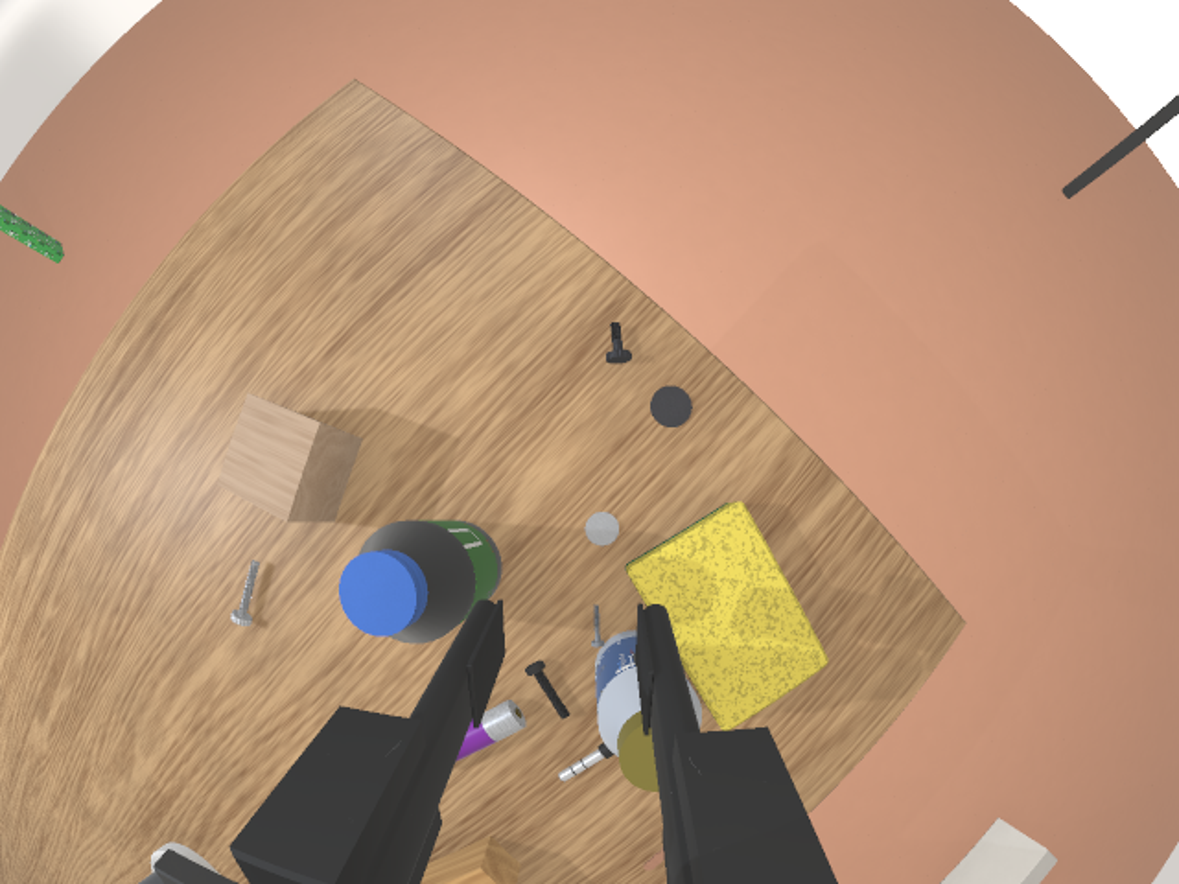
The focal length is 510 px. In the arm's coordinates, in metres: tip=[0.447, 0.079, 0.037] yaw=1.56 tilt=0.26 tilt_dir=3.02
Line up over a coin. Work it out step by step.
Coin: at (601, 529)
Where the gripper would land: (576, 587)
Offset right in the picture ~ 0.013 m
Offset up in the picture ~ 0.033 m
Picture right, in the arm's axes = (cos(yaw), sin(yaw)) = (cos(1.56), sin(1.56)) = (0.011, 1.000)
Picture up, in the arm's axes = (-sin(yaw), cos(yaw)) = (-1.000, 0.011)
Move = offset right * picture right + offset up * picture up = 0.013 * (0.011, 1.000) + 0.033 * (-1.000, 0.011) = (-0.033, 0.013) m
New position = tip + move = (0.447, 0.079) + (-0.033, 0.013) = (0.414, 0.092) m
Length of the move = sqrt((-0.033)**2 + 0.013**2) = 0.035 m
Lined up to begin with (within 0.02 m)? 0.035 >= 0.02, so no
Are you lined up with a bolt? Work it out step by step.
Bolt: at (597, 628)
Where the gripper would land: (576, 587)
Offset right in the picture ~ 0.011 m
Offset up in the picture ~ -0.022 m
Picture right, in the arm's axes = (cos(yaw), sin(yaw)) = (cos(1.56), sin(1.56)) = (0.011, 1.000)
Picture up, in the arm's axes = (-sin(yaw), cos(yaw)) = (-1.000, 0.011)
Move = offset right * picture right + offset up * picture up = 0.011 * (0.011, 1.000) + (-0.022) * (-1.000, 0.011) = (0.022, 0.011) m
New position = tip + move = (0.447, 0.079) + (0.022, 0.011) = (0.469, 0.090) m
Length of the move = sqrt(0.022**2 + 0.011**2) = 0.025 m
Lined up (within 0.02 m)? 0.025 >= 0.02, so no
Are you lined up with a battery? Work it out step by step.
Battery: at (492, 728)
Where the gripper would land: (576, 587)
Offset right in the picture ~ -0.044 m
Offset up in the picture ~ -0.078 m
Picture right, in the arm's axes = (cos(yaw), sin(yaw)) = (cos(1.56), sin(1.56)) = (0.011, 1.000)
Picture up, in the arm's axes = (-sin(yaw), cos(yaw)) = (-1.000, 0.011)
Move = offset right * picture right + offset up * picture up = -0.044 * (0.011, 1.000) + (-0.078) * (-1.000, 0.011) = (0.078, -0.045) m
New position = tip + move = (0.447, 0.079) + (0.078, -0.045) = (0.525, 0.034) m
Length of the move = sqrt(0.078**2 + (-0.045)**2) = 0.090 m
Lined up (within 0.02 m)? 0.090 >= 0.02, so no
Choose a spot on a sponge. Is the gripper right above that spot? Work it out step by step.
Sponge: at (730, 614)
Where the gripper would land: (576, 587)
Offset right in the picture ~ 0.079 m
Offset up in the picture ~ -0.011 m
Picture right, in the arm's axes = (cos(yaw), sin(yaw)) = (cos(1.56), sin(1.56)) = (0.011, 1.000)
Picture up, in the arm's axes = (-sin(yaw), cos(yaw)) = (-1.000, 0.011)
Move = offset right * picture right + offset up * picture up = 0.079 * (0.011, 1.000) + (-0.011) * (-1.000, 0.011) = (0.012, 0.079) m
New position = tip + move = (0.447, 0.079) + (0.012, 0.079) = (0.459, 0.158) m
Length of the move = sqrt(0.012**2 + 0.079**2) = 0.080 m
Lined up (within 0.02 m)? 0.080 >= 0.02, so no
